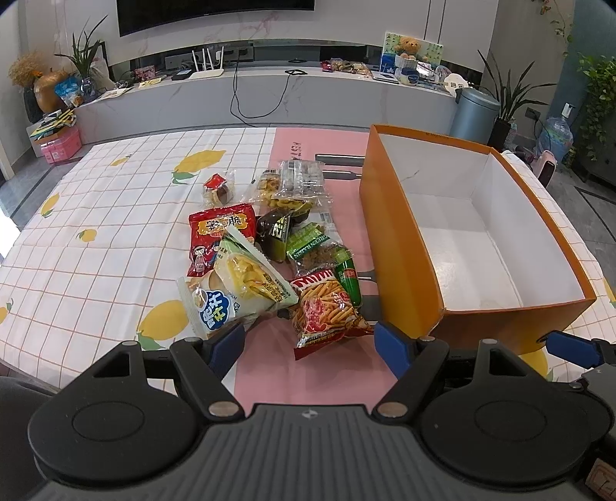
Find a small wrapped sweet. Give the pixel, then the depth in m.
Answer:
(217, 187), 0.365 m

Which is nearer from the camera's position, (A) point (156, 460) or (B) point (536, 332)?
(A) point (156, 460)

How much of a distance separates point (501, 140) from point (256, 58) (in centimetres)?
167.3

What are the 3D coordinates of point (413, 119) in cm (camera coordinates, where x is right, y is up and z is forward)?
(61.4, 81.2, 145.1)

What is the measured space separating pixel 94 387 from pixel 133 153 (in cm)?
62.7

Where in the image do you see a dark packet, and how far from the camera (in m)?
(279, 227), 0.311 m

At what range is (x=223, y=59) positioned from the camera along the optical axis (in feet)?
4.39

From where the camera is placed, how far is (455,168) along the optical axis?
15.68 inches

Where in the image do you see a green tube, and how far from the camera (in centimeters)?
(348, 279), 27.8 centimeters

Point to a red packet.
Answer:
[219, 231]

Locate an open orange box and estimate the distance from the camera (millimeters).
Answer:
(404, 247), 235 millimeters

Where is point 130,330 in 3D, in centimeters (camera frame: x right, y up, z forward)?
(-19.5, -7.8, 26.4)

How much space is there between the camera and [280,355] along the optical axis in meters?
0.26

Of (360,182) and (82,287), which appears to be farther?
(360,182)

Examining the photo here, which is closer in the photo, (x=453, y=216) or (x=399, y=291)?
(x=399, y=291)

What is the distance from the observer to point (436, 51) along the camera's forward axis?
4.240ft

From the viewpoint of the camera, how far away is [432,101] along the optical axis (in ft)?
4.41

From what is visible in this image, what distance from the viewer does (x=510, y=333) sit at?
0.19 metres

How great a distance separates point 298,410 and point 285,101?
1605 millimetres

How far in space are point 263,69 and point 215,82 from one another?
289 mm

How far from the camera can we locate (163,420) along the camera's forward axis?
51 mm

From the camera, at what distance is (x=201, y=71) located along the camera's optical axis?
4.408 ft

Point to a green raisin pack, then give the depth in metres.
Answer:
(308,243), 0.299 metres
